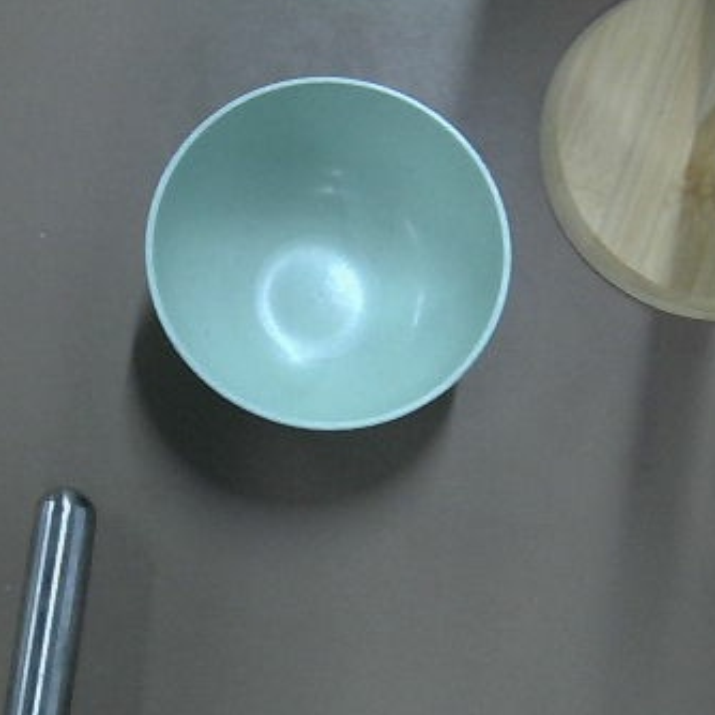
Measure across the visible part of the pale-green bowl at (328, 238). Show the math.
True size ~ 13.3 cm
Edges: (146, 253), (510, 253)
Size in the image = 510 - 146 = 364 px
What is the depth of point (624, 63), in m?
0.419
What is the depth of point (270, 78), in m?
0.429
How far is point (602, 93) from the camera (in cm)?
41.7
